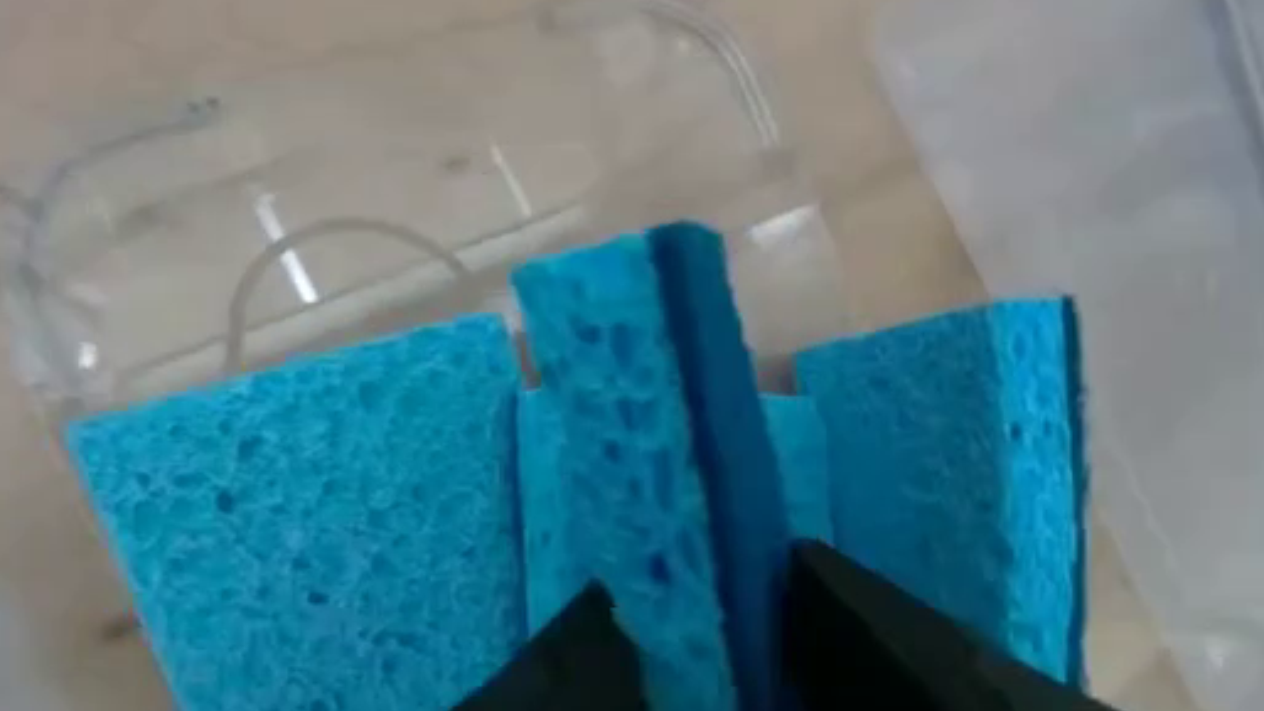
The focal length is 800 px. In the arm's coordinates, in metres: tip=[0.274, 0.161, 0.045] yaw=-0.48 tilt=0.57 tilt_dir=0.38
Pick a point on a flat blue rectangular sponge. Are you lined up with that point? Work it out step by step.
Flat blue rectangular sponge: pixel (677, 510)
Where the gripper would land: (597, 544)
Offset right in the image ≈ -0.018 m (measured parallel to the ground, though from here the point appears right of the landing spot)
Offset up in the image ≈ 0.009 m
Image right, in the arm's axes = (cos(yaw), sin(yaw)) = (cos(-0.48), sin(-0.48)) = (0.887, -0.462)
Image up, in the arm's axes = (-sin(yaw), cos(yaw)) = (0.462, 0.887)
Move = offset right × image right + offset up × image up = -0.018 × (0.887, -0.462) + 0.009 × (0.462, 0.887) = (-0.012, 0.016) m
Goal = tip + move = (0.274, 0.161) + (-0.012, 0.016) = (0.262, 0.177) m
Length of the move = √((-0.012)² + 0.016²) = 0.02000 m
Lined up (within 0.02 m)? 0.02000 ≥ 0.02, so no
